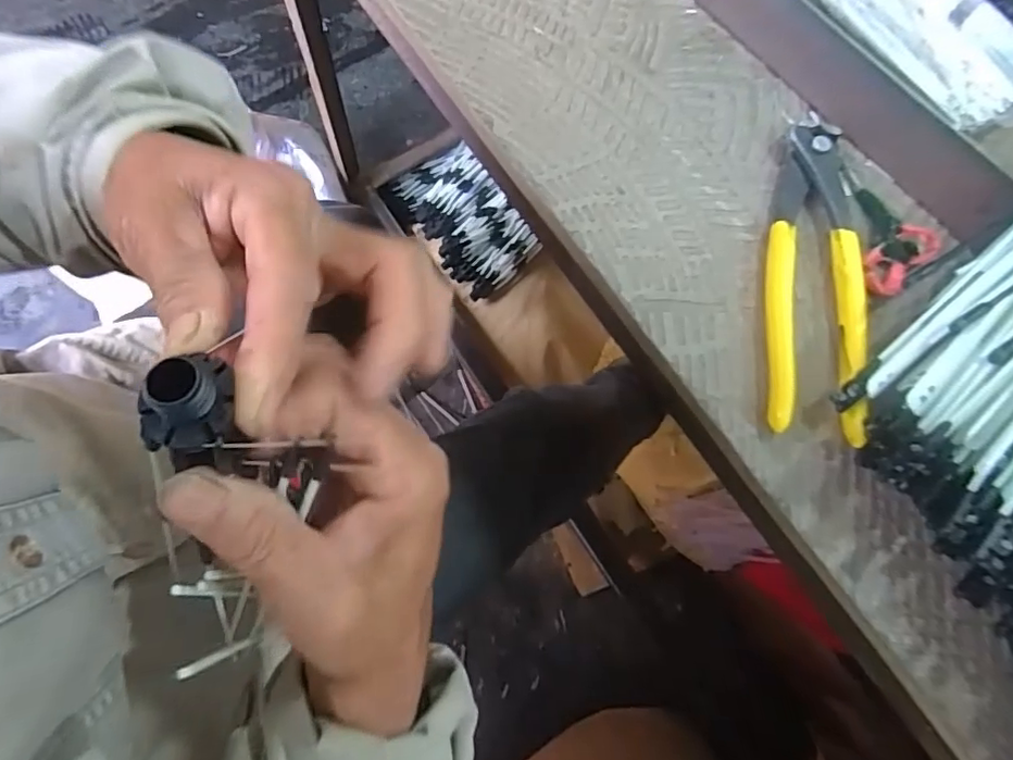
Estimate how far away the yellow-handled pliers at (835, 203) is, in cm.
30.6
